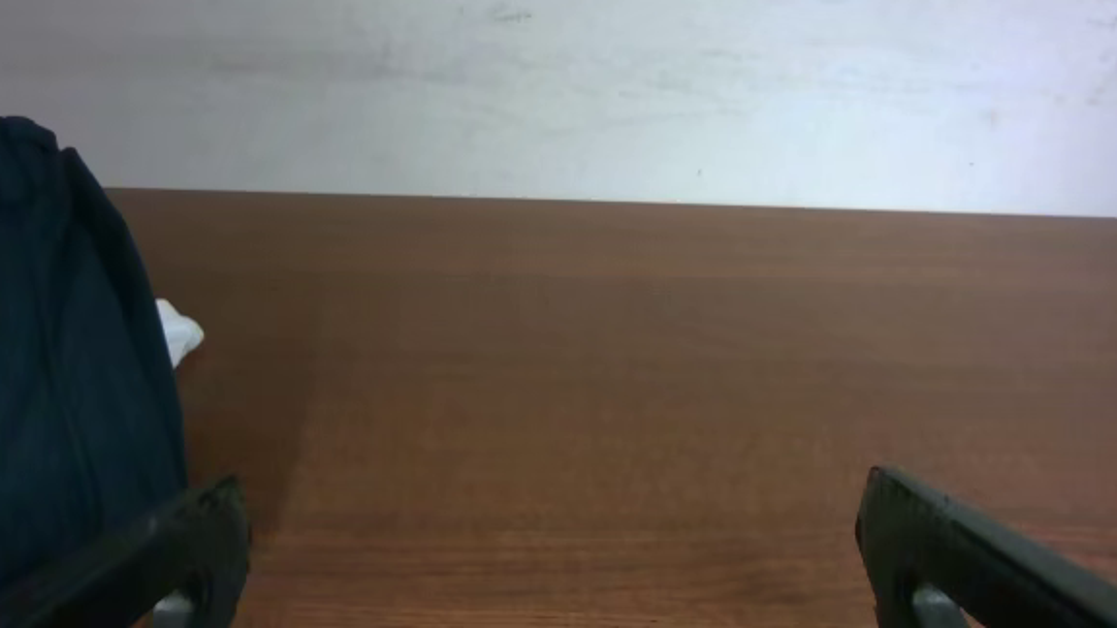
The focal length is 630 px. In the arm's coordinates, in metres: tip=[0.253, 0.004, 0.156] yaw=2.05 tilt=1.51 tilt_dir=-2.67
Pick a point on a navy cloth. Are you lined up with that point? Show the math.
Navy cloth: at (59, 415)
Where the gripper would land if it went straight down: below the picture
Error right in the picture ≈ -0.183 m
Error up in the picture ≈ 0.111 m
Picture right, in the arm's axes = (cos(yaw), sin(yaw)) = (cos(2.05), sin(2.05)) = (-0.461, 0.887)
Picture up, in the arm's axes = (-sin(yaw), cos(yaw)) = (-0.887, -0.461)
Move = error right × picture right + error up × picture up = -0.183 × (-0.461, 0.887) + 0.111 × (-0.887, -0.461) = (-0.014, -0.213) m
Target = tip + move = (0.253, 0.004) + (-0.014, -0.213) = (0.239, -0.209) m
Length of the move = √((-0.014)² + (-0.213)²) = 0.213 m
Lined up (within 0.02 m)? 0.213 ≥ 0.02, so no
